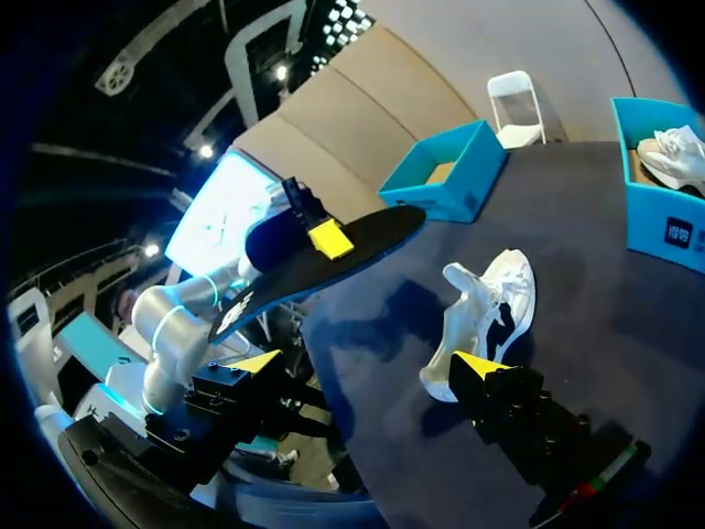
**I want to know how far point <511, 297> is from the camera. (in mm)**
It's about 316 mm away.

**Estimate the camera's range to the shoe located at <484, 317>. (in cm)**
It's about 28.7 cm away.

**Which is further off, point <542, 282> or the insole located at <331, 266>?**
Point <542, 282> is farther.

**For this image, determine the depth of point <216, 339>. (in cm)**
I'd say 19.0 cm.

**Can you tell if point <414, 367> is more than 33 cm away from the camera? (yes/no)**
Yes.

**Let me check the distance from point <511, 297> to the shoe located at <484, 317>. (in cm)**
I get 7.7 cm.

